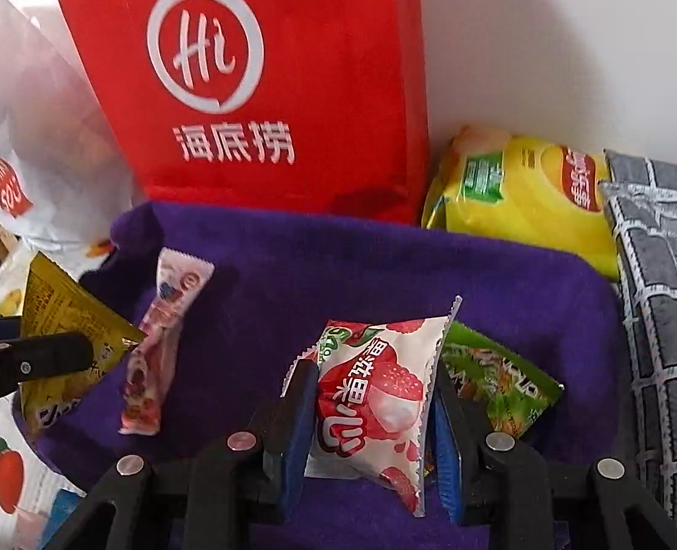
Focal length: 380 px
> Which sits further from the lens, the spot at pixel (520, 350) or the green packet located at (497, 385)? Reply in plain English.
I think the spot at pixel (520, 350).
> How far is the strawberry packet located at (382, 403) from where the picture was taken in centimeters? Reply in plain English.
Depth: 9.9 centimeters.
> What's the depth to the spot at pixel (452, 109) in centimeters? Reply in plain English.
About 26.7 centimeters from the camera.
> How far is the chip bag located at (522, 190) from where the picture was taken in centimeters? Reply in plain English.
21.5 centimeters or so.
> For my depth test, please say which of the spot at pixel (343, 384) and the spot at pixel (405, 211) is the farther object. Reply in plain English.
The spot at pixel (405, 211) is the more distant one.
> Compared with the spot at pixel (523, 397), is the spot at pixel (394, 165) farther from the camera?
Yep
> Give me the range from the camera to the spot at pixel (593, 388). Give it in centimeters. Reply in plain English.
I'd estimate 13.9 centimeters.
